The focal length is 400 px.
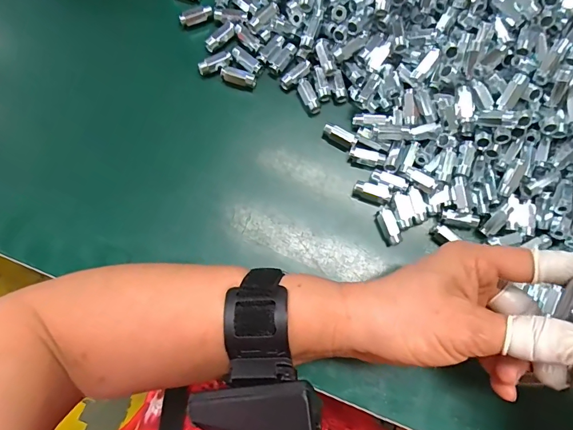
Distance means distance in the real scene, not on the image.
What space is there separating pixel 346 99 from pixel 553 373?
8.96 inches

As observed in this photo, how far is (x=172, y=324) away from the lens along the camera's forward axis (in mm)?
222

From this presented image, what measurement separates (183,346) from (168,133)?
0.476 m

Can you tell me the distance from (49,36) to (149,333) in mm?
348

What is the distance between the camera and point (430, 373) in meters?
0.276

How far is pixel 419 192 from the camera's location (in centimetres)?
30.0

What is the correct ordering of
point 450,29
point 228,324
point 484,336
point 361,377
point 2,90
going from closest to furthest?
1. point 484,336
2. point 228,324
3. point 361,377
4. point 450,29
5. point 2,90

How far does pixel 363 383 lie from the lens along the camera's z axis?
10.83 inches

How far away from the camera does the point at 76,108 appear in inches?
18.16

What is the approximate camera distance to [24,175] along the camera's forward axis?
420mm

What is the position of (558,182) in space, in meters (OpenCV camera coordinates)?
(0.198, -0.023, 0.292)

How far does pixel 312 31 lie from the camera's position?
31.8 cm

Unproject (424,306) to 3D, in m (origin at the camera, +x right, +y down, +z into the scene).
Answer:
(0.069, 0.046, 0.202)

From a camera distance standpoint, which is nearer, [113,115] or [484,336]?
[484,336]

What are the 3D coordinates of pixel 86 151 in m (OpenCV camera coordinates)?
(-0.250, -0.079, 0.501)

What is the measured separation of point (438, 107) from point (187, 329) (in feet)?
0.772

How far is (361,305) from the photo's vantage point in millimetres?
214

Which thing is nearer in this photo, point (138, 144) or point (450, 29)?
point (450, 29)

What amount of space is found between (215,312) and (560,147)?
0.896 feet

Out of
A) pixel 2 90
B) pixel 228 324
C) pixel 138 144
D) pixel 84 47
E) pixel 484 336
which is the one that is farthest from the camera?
pixel 138 144

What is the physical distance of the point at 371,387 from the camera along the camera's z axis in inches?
10.79

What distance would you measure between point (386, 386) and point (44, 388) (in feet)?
0.674

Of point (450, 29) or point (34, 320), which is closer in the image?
point (34, 320)
